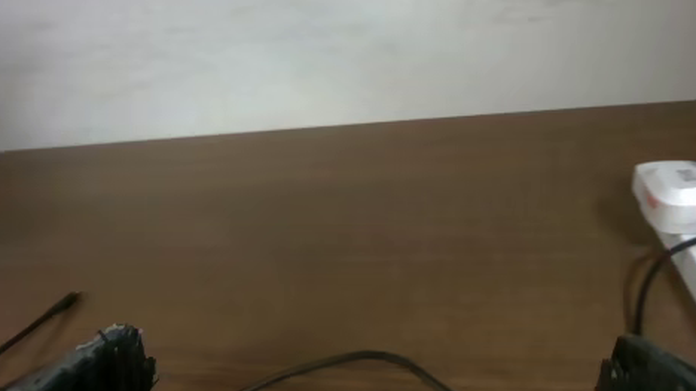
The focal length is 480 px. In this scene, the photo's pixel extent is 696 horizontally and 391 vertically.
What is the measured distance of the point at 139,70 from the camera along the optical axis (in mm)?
653

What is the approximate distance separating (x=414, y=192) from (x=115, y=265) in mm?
282

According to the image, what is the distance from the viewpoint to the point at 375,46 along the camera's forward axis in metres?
0.575

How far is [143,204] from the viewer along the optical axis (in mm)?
546

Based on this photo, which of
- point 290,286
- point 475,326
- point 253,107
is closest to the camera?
point 475,326

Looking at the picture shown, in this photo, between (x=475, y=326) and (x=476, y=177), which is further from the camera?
(x=476, y=177)

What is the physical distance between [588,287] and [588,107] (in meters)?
0.322

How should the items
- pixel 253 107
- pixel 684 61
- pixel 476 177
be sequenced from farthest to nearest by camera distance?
1. pixel 253 107
2. pixel 684 61
3. pixel 476 177

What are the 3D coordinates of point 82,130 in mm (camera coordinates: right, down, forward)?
(-384, -96, 722)

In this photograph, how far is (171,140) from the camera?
70.0cm

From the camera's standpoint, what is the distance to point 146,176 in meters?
0.607

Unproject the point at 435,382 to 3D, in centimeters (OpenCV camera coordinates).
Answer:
(5.1, 10.9, 28.3)

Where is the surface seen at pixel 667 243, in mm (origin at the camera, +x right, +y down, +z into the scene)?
(224, 34, 324)

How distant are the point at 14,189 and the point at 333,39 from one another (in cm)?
44.9

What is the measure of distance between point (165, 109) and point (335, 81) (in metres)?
0.245

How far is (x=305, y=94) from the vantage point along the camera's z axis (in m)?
0.626

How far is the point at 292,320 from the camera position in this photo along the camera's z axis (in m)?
0.350

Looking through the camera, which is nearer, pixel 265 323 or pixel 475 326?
pixel 475 326

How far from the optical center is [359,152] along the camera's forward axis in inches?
22.27

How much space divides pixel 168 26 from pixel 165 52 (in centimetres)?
3.6

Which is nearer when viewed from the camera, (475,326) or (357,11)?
(475,326)

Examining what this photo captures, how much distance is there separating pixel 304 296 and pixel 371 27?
34.2 centimetres

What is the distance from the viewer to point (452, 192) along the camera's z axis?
1.493 feet
